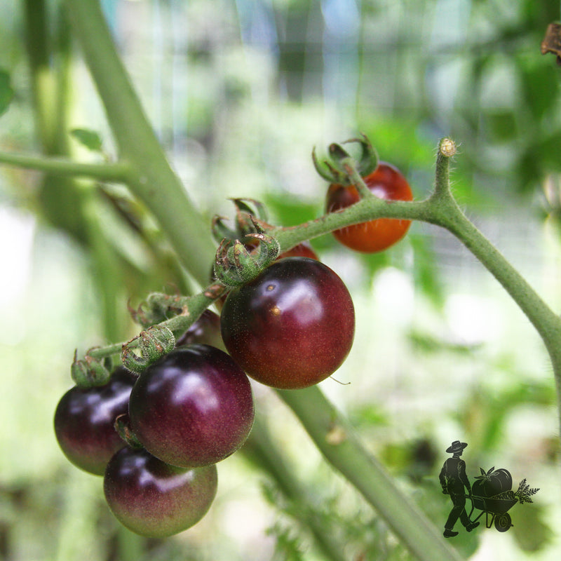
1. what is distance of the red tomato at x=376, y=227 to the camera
10.2 inches.
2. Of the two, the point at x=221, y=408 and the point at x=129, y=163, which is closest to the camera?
The point at x=221, y=408.
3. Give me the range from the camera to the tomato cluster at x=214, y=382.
7.8 inches.
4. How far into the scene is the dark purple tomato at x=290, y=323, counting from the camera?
7.8 inches.
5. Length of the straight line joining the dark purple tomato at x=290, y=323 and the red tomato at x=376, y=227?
2.8 inches.
